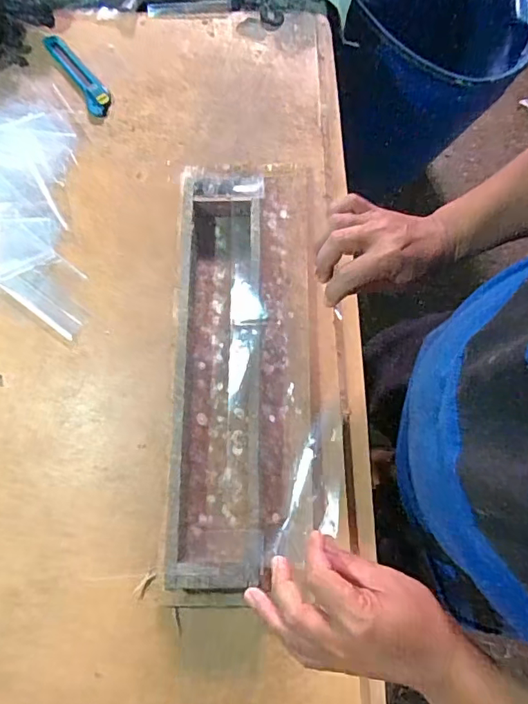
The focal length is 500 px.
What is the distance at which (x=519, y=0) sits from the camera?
1.024 metres

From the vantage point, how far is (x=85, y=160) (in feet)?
2.084

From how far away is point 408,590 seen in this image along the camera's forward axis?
0.378 meters

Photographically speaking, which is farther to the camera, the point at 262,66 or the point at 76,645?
the point at 262,66

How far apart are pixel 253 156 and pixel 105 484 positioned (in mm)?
422

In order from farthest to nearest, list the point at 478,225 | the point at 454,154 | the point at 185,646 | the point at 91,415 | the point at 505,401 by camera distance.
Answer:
the point at 454,154, the point at 91,415, the point at 185,646, the point at 478,225, the point at 505,401

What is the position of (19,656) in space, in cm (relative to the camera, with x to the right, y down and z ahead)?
(-23.2, 28.9, 50.8)

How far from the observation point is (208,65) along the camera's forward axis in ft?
2.160

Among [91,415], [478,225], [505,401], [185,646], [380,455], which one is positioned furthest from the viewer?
[380,455]

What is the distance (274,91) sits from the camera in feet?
2.126

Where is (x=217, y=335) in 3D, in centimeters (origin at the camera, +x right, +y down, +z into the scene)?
(-5.0, -2.1, 56.8)

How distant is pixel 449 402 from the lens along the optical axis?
1.229ft

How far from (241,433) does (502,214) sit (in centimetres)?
33.5

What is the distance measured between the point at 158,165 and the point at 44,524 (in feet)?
1.422

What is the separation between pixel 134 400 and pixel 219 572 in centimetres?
20.3

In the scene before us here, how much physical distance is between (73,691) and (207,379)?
0.319m

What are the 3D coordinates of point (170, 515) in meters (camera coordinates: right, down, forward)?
(-0.086, 0.152, 0.487)

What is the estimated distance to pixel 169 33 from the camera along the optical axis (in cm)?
67.8

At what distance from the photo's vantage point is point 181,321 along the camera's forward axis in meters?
0.527

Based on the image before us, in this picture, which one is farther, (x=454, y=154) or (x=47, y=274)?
(x=454, y=154)

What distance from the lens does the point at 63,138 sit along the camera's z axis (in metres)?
0.639

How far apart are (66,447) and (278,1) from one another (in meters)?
0.670

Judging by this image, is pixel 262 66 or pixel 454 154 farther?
pixel 454 154
